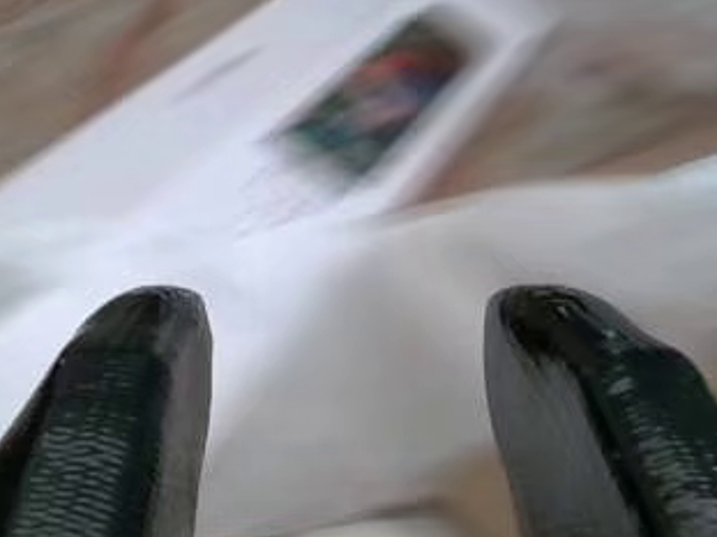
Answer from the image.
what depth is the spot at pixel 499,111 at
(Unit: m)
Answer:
approximately 0.377 m
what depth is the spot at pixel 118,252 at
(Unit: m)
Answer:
approximately 0.263 m
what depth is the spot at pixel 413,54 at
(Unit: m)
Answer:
approximately 0.386 m
